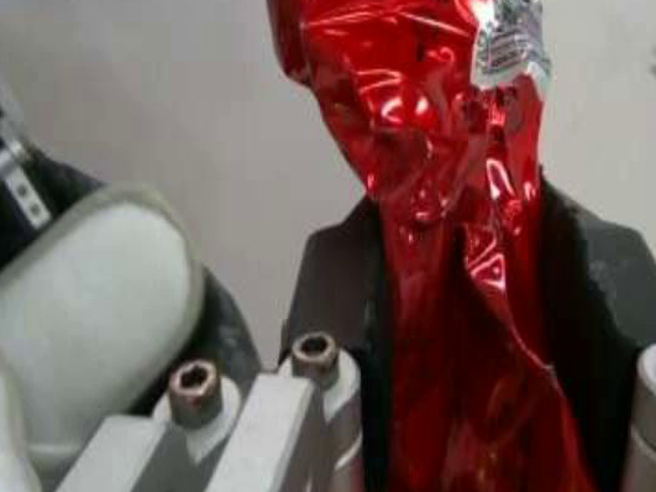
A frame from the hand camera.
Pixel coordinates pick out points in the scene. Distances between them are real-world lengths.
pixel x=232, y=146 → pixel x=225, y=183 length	3.7 centimetres.
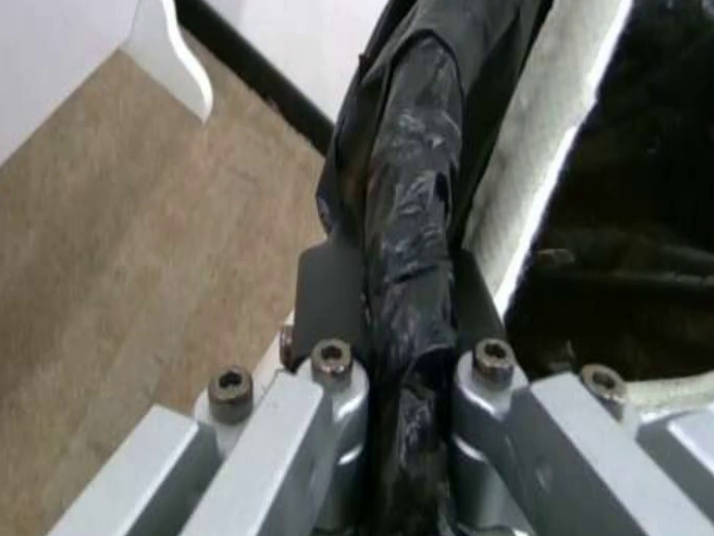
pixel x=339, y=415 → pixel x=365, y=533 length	2.1 centimetres.
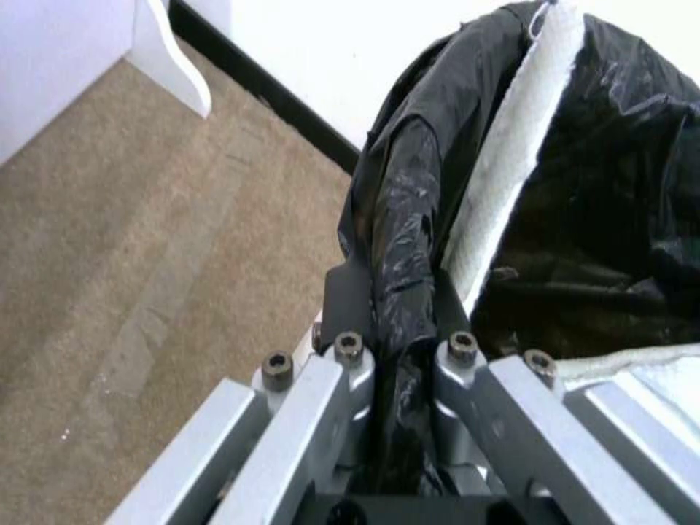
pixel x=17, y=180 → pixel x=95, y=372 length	20.6 centimetres.
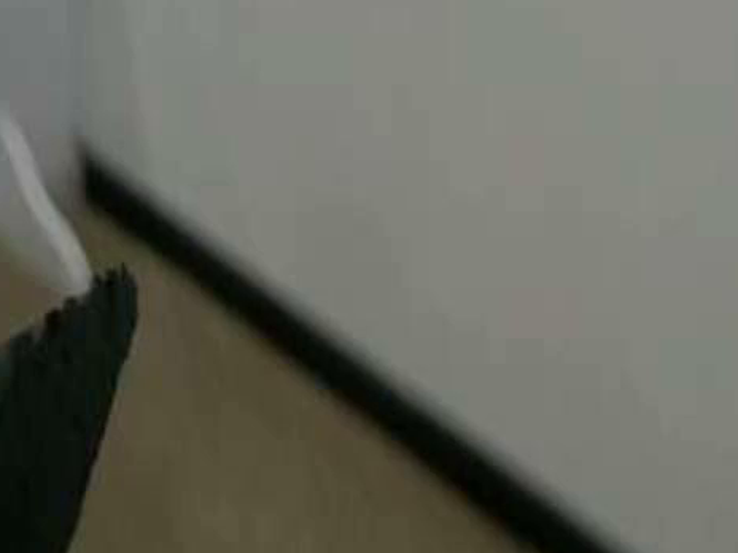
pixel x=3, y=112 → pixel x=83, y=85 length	8.7 centimetres.
